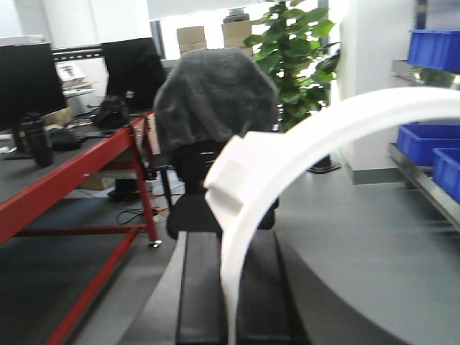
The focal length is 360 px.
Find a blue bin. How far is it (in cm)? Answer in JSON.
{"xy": [435, 48], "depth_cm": 164.0}
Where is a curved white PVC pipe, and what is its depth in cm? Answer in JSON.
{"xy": [256, 165], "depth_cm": 8.8}
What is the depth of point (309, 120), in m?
0.089
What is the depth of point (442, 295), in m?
1.553
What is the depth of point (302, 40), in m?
2.647
